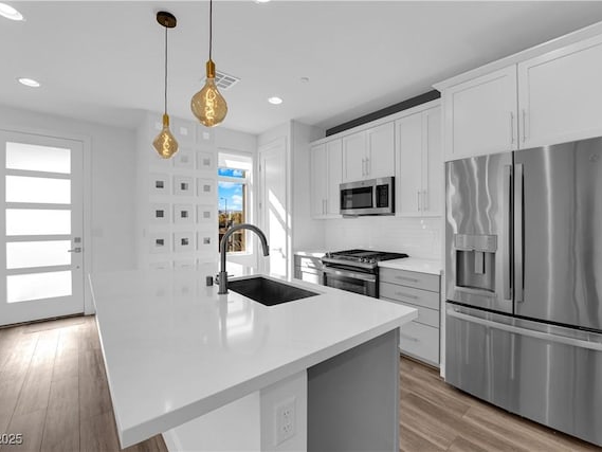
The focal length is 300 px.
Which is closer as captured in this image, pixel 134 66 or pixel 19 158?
pixel 134 66

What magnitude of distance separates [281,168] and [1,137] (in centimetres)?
336

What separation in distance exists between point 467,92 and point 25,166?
4906mm

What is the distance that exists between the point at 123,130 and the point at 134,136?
0.52 ft

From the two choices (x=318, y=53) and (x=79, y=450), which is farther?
(x=318, y=53)

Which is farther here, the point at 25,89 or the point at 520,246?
the point at 25,89

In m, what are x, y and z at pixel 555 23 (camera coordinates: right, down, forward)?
(1.74, -1.38, 2.07)

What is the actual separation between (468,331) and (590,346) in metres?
0.67

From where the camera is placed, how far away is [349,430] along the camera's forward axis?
4.34 feet

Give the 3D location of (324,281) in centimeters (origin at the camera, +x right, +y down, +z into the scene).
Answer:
(27, 64, 356)

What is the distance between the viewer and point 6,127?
11.9ft

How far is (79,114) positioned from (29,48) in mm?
1645

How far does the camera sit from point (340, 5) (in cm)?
193

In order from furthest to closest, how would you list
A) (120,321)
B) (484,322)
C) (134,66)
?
(134,66)
(484,322)
(120,321)

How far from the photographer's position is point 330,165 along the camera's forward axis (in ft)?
13.1

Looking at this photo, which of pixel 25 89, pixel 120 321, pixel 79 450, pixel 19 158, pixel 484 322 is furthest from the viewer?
pixel 19 158

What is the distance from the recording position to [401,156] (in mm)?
3162

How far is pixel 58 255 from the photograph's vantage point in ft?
13.1

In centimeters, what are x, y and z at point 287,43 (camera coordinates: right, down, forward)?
(-10, -139, 233)

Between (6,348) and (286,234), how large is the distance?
320 cm

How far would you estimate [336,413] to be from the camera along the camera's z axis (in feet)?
4.28

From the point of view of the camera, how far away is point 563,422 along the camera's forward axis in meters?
1.82

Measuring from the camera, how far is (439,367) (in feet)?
8.57
